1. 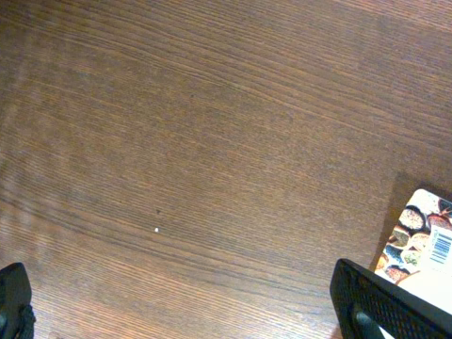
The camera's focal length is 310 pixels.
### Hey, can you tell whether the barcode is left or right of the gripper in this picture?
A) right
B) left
A) right

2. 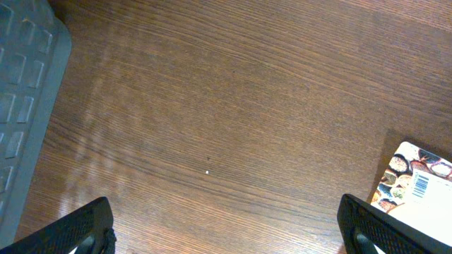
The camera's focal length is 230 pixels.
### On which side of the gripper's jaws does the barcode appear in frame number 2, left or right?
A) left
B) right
B) right

